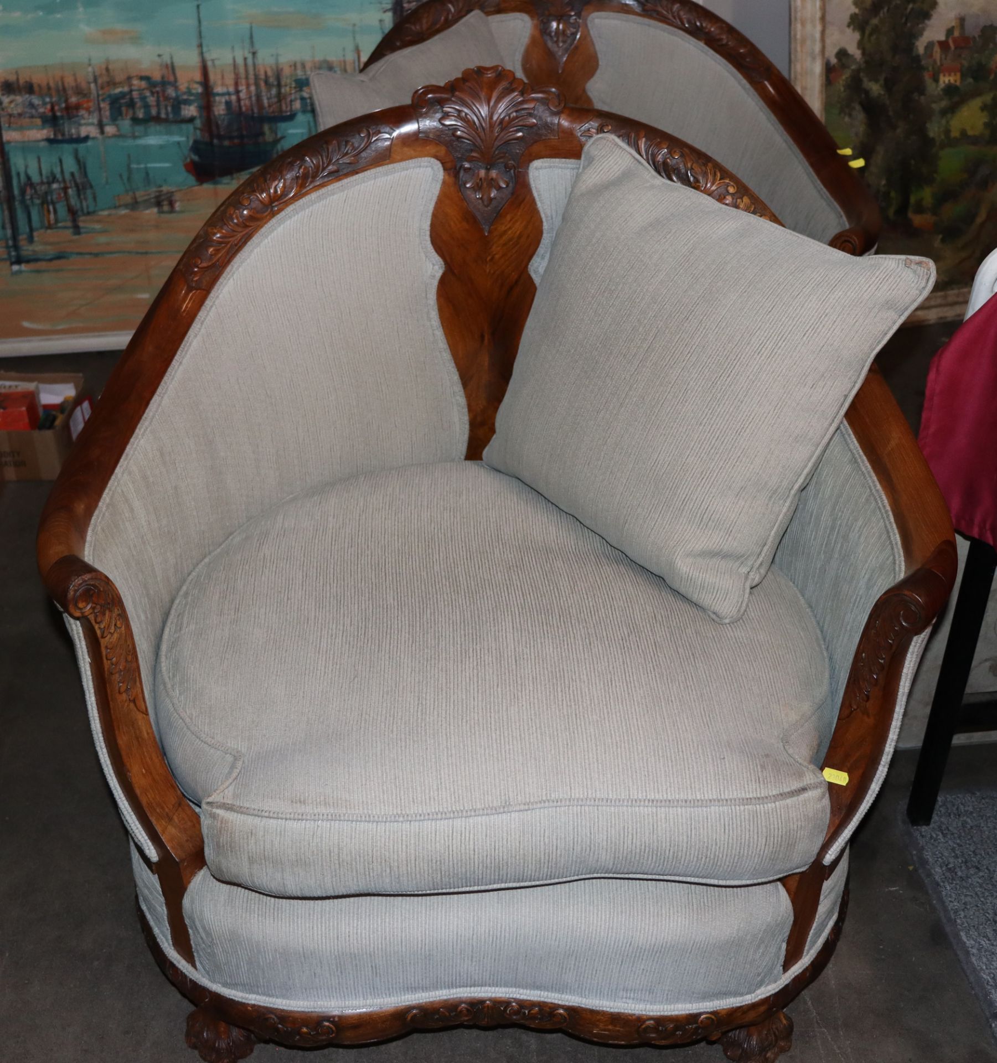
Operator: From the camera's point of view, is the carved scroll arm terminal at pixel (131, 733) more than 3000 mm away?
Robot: Nope
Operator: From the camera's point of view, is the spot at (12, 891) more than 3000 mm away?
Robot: Nope
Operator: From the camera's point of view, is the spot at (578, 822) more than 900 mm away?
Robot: Yep
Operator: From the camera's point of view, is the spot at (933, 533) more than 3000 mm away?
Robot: Nope
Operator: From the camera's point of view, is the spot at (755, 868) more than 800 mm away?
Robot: Yep
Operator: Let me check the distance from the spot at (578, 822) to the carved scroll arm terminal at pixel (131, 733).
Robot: Straight line: 0.409 m.
